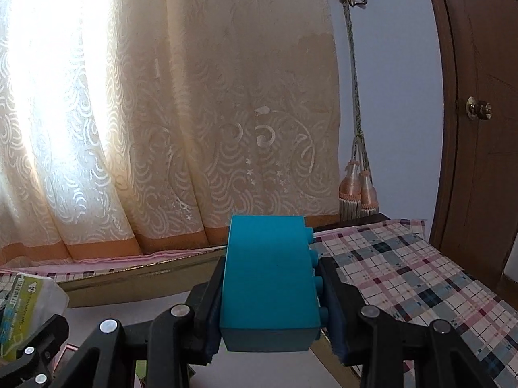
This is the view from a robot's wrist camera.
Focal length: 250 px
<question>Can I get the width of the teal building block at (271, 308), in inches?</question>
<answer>1.6</answer>
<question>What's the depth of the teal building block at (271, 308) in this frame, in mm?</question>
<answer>88</answer>
